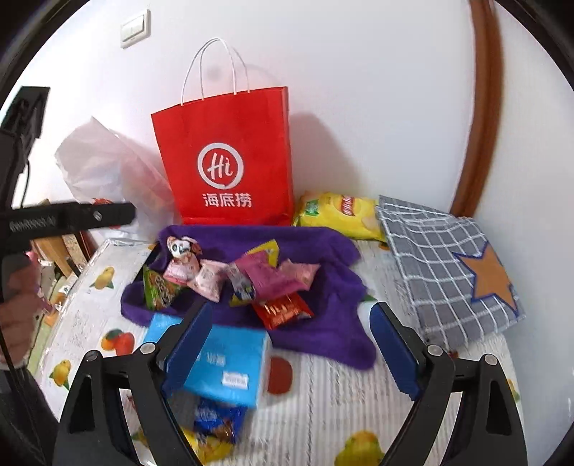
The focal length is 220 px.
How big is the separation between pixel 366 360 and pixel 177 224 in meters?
0.444

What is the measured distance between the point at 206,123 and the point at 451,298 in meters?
0.469

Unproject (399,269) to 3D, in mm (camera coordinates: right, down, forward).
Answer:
(164, 38, 307)

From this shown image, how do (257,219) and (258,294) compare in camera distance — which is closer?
(258,294)

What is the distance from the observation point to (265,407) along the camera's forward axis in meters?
0.204

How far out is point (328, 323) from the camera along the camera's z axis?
0.824 feet

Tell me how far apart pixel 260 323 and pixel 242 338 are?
6.9 centimetres

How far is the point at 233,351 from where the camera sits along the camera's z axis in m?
0.204

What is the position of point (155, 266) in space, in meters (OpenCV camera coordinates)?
(-0.250, 0.041, 0.351)

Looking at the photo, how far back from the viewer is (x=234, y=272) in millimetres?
291

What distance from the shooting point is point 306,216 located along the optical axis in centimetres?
40.8

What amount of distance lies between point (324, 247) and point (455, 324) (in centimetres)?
24.4

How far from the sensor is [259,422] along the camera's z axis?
19.0 cm

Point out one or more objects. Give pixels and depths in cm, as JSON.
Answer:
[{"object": "red paper bag", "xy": [221, 161], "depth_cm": 32.7}, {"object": "larger pink packet", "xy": [272, 274], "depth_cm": 28.7}, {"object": "purple cloth", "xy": [322, 251], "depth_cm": 35.1}, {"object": "blue tissue pack", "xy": [221, 362], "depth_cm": 19.4}, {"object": "panda packet", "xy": [181, 246], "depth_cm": 32.3}, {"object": "small pink packet", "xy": [208, 277], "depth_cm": 32.5}]

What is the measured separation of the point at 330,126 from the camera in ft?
1.292

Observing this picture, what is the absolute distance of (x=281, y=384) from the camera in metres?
0.227

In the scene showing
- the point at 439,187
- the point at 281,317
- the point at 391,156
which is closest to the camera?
the point at 281,317

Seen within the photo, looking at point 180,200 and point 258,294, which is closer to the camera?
point 258,294
